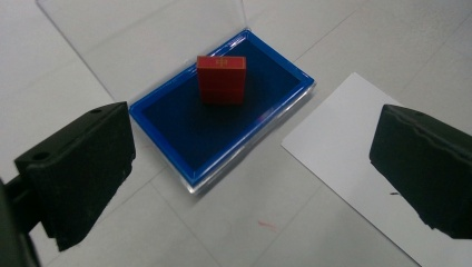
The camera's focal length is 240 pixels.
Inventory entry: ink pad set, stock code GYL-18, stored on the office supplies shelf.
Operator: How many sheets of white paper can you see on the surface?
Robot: There is one sheet of white paper.
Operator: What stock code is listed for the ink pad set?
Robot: The stock code listed is GYL-18.
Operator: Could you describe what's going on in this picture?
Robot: A small red block rests on a dark blue pad with a bright blue rim in a clear case, on a pale surface marked with lines. A white sheet of paper lies to the right. Two black gripper fingers reach in from the left and right sides.
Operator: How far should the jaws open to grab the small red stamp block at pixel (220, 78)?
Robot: approximately 1.3 in
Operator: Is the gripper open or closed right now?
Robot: It is open.
